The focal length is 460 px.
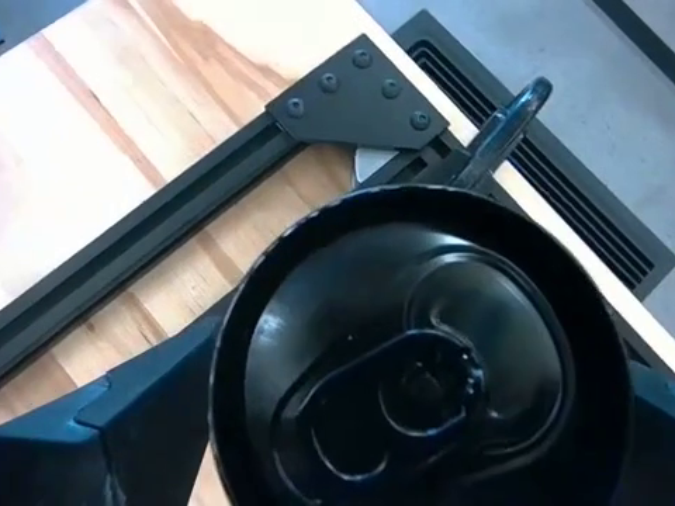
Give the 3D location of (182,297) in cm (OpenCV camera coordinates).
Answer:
(-7.2, 2.1, 20.9)

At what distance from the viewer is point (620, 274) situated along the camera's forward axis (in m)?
0.557

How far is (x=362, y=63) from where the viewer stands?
8.32 inches

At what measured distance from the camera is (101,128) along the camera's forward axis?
0.221 m

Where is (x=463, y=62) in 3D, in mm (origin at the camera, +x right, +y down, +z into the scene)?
(164, -248, 597)

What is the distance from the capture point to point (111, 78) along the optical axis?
22.6 cm

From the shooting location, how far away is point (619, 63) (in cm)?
123.0

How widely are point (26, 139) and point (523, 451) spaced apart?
24.7 centimetres

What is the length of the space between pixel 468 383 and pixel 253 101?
19.4cm

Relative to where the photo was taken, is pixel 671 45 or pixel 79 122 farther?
pixel 671 45

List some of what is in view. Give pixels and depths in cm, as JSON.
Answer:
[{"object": "dark can", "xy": [416, 350], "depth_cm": 7.4}]

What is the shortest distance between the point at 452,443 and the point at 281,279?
4.1 cm

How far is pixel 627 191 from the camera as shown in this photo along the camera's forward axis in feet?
3.801

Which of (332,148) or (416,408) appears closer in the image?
(416,408)

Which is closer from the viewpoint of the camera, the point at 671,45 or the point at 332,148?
the point at 332,148

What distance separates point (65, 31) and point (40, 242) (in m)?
0.110

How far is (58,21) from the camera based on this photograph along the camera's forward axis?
0.750 ft

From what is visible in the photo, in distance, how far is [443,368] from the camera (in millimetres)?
74
